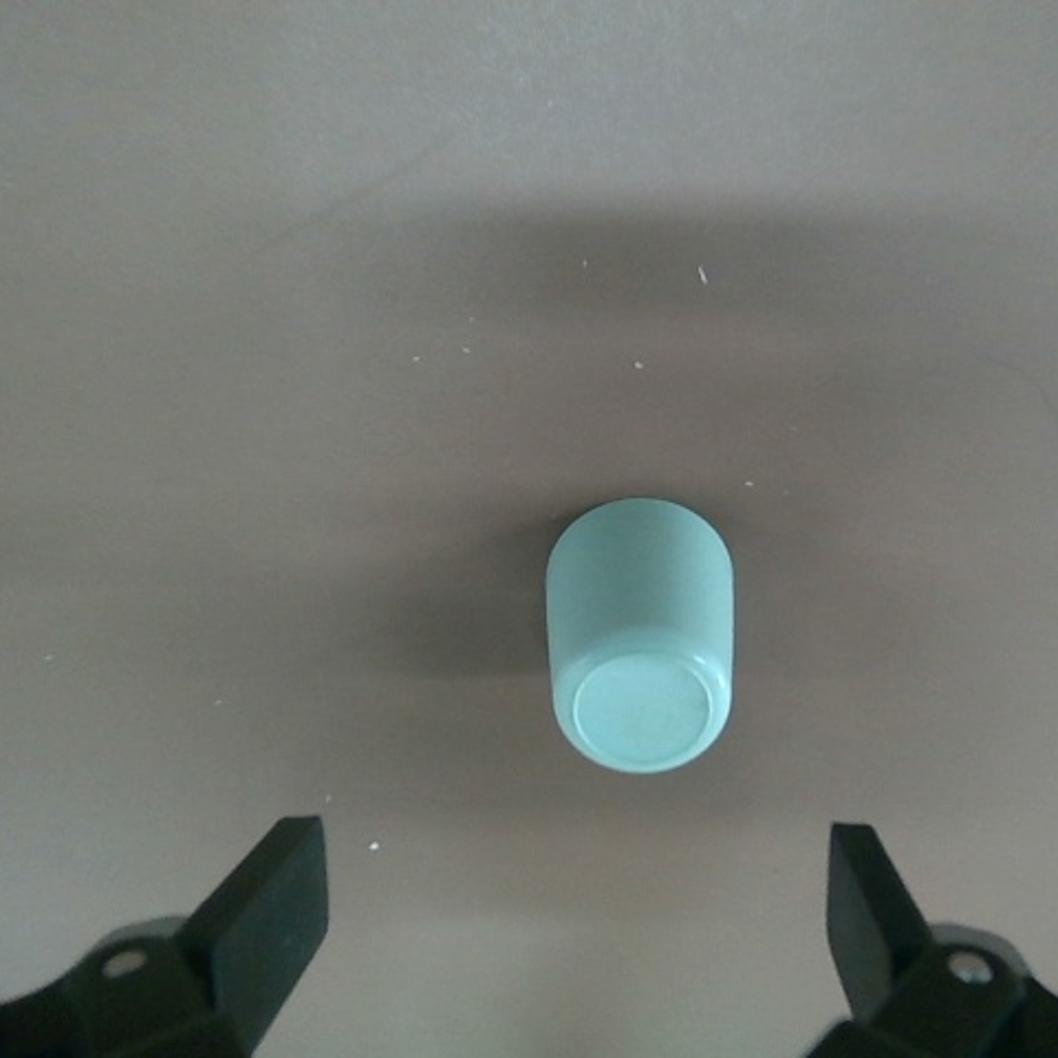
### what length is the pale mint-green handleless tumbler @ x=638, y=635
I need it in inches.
4.0 in.

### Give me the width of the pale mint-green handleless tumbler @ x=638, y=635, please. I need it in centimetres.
6.3 cm.

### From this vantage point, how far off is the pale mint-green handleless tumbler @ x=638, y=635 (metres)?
0.260 m.

